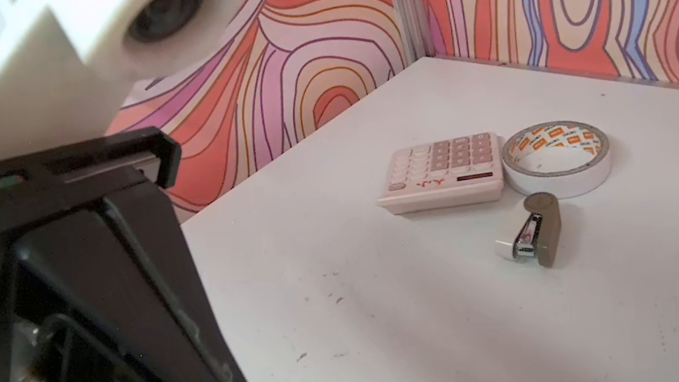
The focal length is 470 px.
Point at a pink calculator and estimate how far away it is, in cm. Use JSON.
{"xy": [440, 172], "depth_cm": 49.8}
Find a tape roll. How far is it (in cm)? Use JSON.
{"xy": [558, 158], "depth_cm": 45.6}
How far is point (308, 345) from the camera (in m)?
0.421
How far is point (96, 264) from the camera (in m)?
0.112
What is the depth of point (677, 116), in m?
0.463
